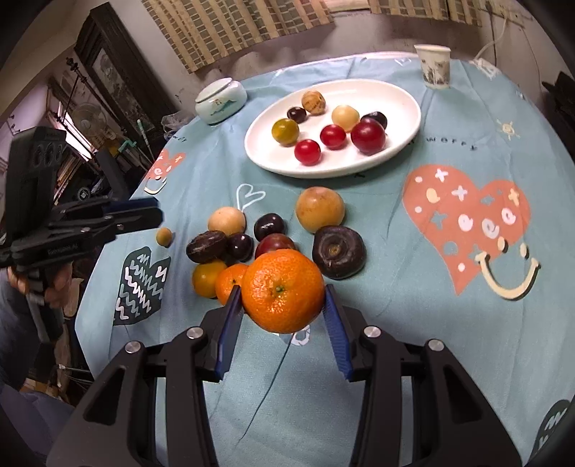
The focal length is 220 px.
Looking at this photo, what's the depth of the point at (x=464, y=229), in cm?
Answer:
15.2 cm from the camera.
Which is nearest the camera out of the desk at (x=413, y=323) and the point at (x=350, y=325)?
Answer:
The point at (x=350, y=325).
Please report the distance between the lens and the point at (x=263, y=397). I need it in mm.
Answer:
That's 148 mm.
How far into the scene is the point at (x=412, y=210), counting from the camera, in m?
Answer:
Approximately 0.184 m.
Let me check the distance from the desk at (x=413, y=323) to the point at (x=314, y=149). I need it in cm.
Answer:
I'd say 20.8 cm.
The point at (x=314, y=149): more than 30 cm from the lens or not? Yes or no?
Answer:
No.
